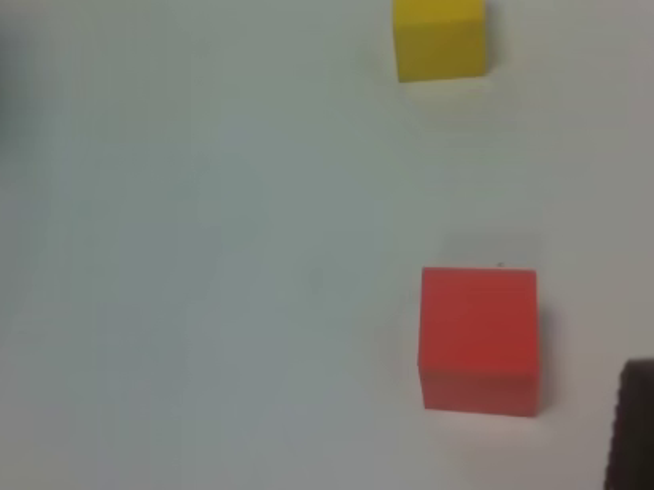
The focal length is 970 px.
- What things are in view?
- A red block, a yellow block and part of a dark ridged object are on a pale surface.
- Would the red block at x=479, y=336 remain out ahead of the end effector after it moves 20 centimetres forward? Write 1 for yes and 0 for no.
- 0
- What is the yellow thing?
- It is a yellow block, partly cut off by the top edge of the photo.
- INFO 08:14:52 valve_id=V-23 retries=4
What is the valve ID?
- V-23
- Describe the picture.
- Two plain coloured blocks, one red and one yellow, sit on a pale grey surface, with a dark ridged object at the right edge.
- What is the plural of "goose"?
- Geese
